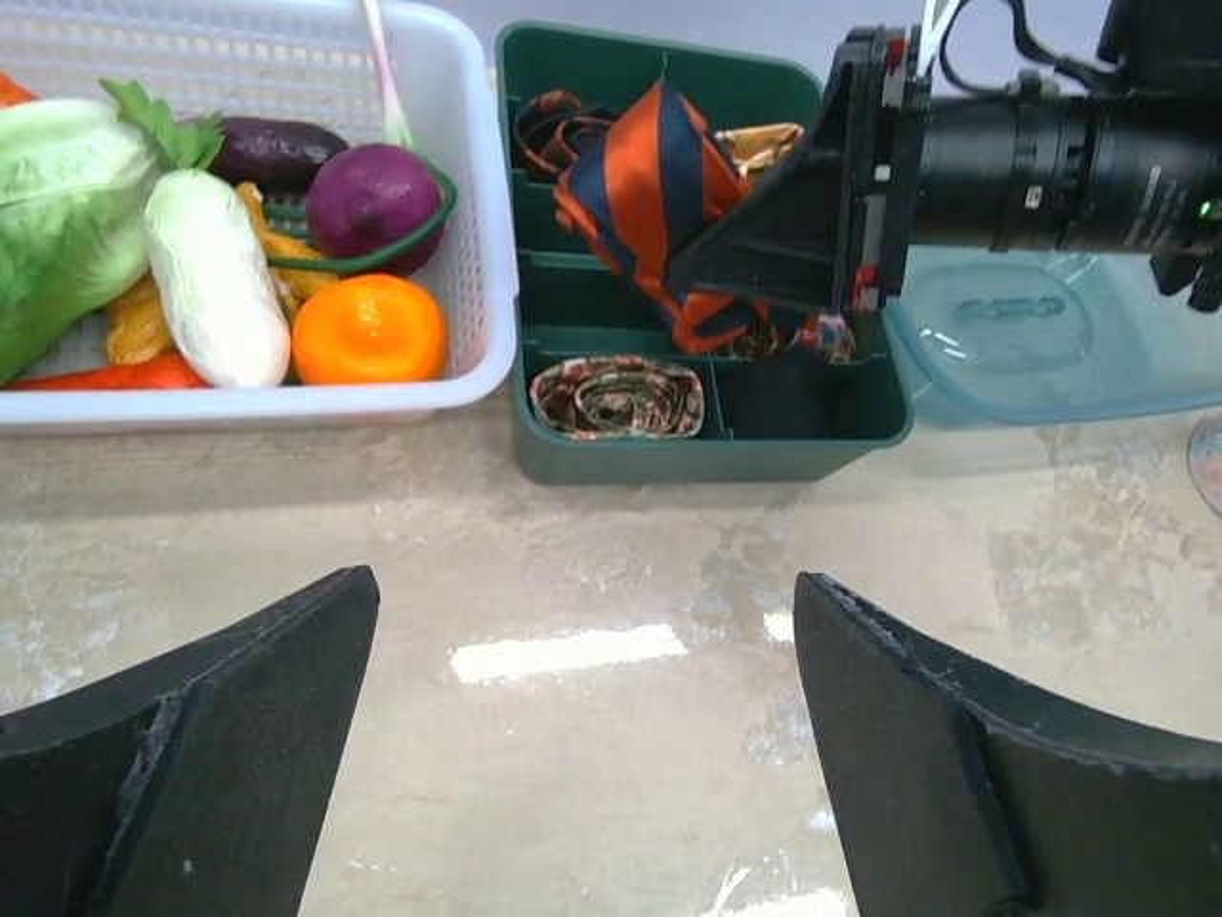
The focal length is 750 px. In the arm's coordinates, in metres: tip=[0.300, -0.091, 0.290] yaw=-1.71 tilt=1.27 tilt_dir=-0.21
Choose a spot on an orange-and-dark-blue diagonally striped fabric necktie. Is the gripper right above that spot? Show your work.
Orange-and-dark-blue diagonally striped fabric necktie: pixel (659, 180)
Going straight down, the gripper lands at: (484, 720)
Gap right in the picture ≈ 0.045 m
Gap up in the picture ≈ 0.200 m
Picture right, in the arm's axes = (cos(yaw), sin(yaw)) = (cos(-1.71), sin(-1.71)) = (-0.139, -0.990)
Picture up, in the arm's axes = (-sin(yaw), cos(yaw)) = (0.990, -0.139)
Move = gap right * picture right + gap up * picture up = 0.045 * (-0.139, -0.990) + 0.200 * (0.990, -0.139) = (0.192, -0.072) m
Target = tip + move = (0.300, -0.091) + (0.192, -0.072) = (0.492, -0.163) m
Length of the move = sqrt(0.192^2 + (-0.072)^2) = 0.205 m
Lined up (within 0.02 m)? 0.205 >= 0.02, so no
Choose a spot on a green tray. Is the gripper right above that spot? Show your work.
Green tray: pixel (579, 310)
Going straight down, the gripper lands at: (484, 720)
Gap right in the picture ≈ 0.041 m
Gap up in the picture ≈ 0.253 m
Picture right, in the arm's axes = (cos(yaw), sin(yaw)) = (cos(-1.71), sin(-1.71)) = (-0.139, -0.990)
Picture up, in the arm's axes = (-sin(yaw), cos(yaw)) = (0.990, -0.139)
Move = gap right * picture right + gap up * picture up = 0.041 * (-0.139, -0.990) + 0.253 * (0.990, -0.139) = (0.245, -0.076) m
Target = tip + move = (0.300, -0.091) + (0.245, -0.076) = (0.545, -0.167) m
Length of the move = sqrt(0.245^2 + (-0.076)^2) = 0.257 m
Lined up (within 0.02 m)? 0.257 >= 0.02, so no
